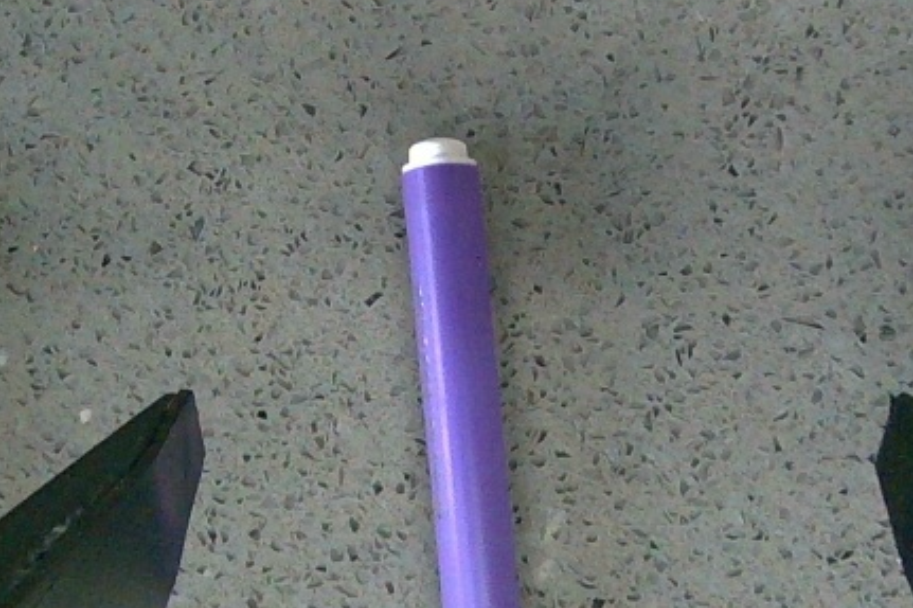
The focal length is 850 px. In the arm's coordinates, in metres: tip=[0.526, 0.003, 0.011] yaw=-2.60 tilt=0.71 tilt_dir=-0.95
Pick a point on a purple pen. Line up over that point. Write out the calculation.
Purple pen: at (462, 416)
Spot straight below the gripper: (517, 418)
Gap right in the image ~ -0.010 m
Gap up in the image ~ 0.000 m
Image right, in the arm's axes = (cos(yaw), sin(yaw)) = (cos(-2.60), sin(-2.60)) = (-0.857, -0.516)
Image up, in the arm's axes = (-sin(yaw), cos(yaw)) = (0.516, -0.857)
Move = gap right * image right + gap up * image up = -0.010 * (-0.857, -0.516) + 0.000 * (0.516, -0.857) = (0.009, 0.005) m
Goal = tip + move = (0.526, 0.003) + (0.009, 0.005) = (0.535, 0.008) m
Distance to move = sqrt(0.009**2 + 0.005**2) = 0.010 m
Lined up to begin with (within 0.02 m)? 0.010 < 0.02, so yes
